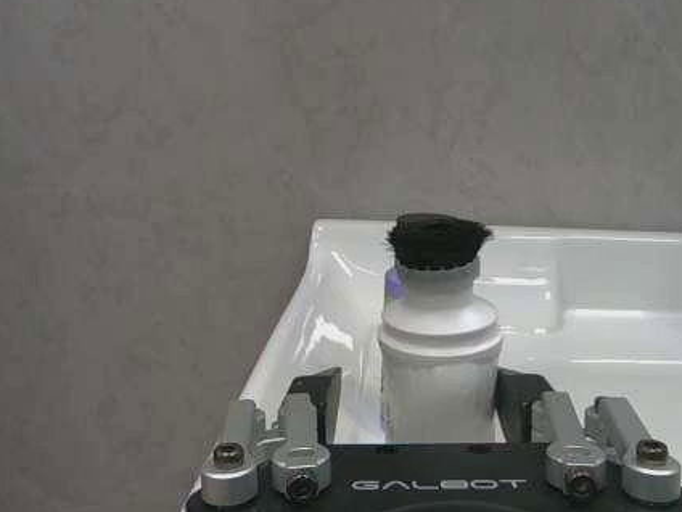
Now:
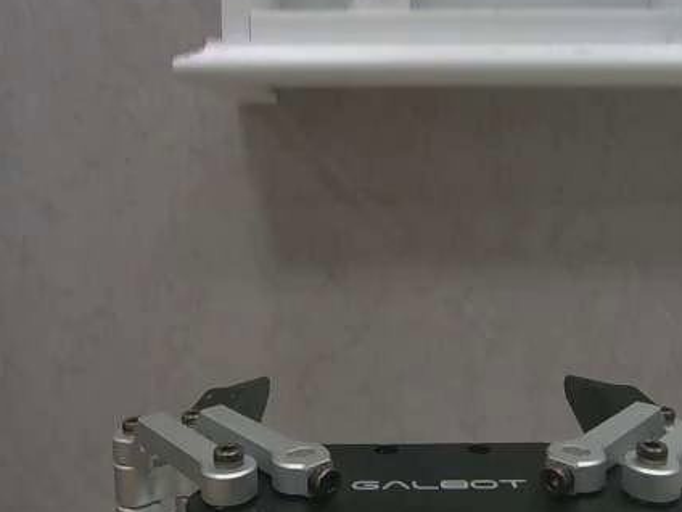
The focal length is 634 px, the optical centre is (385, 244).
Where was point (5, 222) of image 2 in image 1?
out of view
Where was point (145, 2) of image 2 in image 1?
out of view
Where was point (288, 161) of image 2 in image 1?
out of view
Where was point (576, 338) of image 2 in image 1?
[534, 7]
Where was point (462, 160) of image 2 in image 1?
out of view
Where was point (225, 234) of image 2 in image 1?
out of view
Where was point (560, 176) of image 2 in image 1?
out of view
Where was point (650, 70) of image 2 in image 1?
out of view
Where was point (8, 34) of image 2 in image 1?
out of view
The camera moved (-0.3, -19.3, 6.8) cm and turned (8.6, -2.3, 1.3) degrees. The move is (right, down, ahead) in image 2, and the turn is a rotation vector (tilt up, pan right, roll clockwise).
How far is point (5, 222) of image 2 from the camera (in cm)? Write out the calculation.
Same point in image 1: out of view, so can't triangulate
Depth by eye ~ 49.3 cm
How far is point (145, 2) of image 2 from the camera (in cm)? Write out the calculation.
Same point in image 1: out of view, so can't triangulate
Depth by eye ~ 47.0 cm
